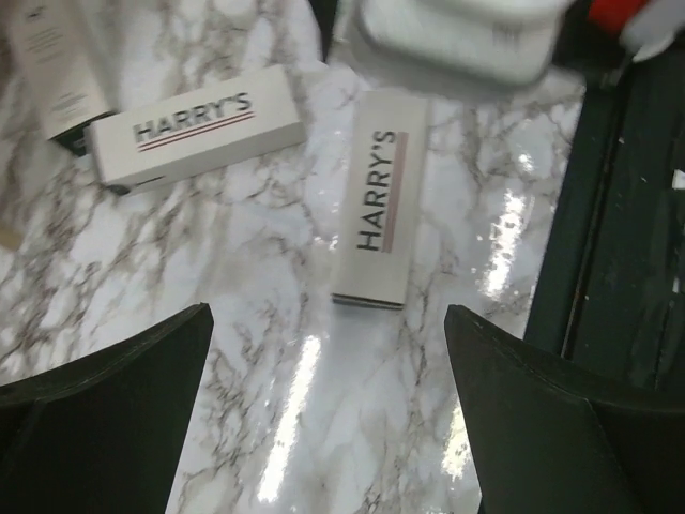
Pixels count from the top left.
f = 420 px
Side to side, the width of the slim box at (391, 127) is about 0.06 m.
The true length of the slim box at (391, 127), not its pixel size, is 0.17 m.
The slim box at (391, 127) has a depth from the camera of 0.33 m.
